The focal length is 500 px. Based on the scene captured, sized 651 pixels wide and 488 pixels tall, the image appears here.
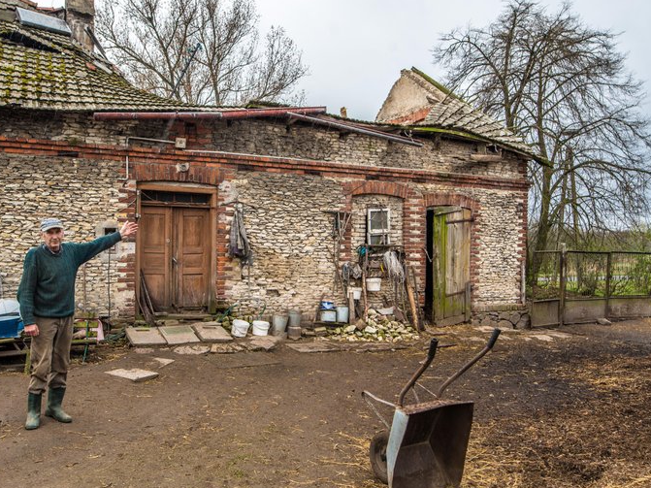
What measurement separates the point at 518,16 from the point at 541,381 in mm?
11822

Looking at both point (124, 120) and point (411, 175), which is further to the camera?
point (411, 175)

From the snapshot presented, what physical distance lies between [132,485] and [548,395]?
5081 mm

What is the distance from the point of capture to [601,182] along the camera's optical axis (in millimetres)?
14606

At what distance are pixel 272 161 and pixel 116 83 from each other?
3.32m

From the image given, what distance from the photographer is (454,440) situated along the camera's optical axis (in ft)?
12.1

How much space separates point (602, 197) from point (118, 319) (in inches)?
521

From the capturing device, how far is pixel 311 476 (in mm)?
3908

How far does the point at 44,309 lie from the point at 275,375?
345 cm

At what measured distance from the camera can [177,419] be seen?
5.11 meters

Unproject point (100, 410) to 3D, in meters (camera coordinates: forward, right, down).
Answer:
(5.24, -2.43, 1.80)

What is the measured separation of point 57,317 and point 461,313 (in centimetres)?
910

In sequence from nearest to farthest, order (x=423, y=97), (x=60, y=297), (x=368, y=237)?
(x=60, y=297)
(x=368, y=237)
(x=423, y=97)

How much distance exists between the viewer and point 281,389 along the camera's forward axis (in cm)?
648

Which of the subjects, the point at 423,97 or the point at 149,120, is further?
the point at 423,97

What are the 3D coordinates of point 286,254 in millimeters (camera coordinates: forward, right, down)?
(9973, -786, 216)

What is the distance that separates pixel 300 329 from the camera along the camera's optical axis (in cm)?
975

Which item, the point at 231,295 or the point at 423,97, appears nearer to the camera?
the point at 231,295

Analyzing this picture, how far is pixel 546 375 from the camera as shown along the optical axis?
7.46 m

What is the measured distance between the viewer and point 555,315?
12.7 m

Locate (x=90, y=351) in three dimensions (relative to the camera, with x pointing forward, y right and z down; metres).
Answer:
(7.69, -3.71, 1.70)

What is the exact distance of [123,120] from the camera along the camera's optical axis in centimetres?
865

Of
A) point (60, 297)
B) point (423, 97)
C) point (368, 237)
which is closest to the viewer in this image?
point (60, 297)
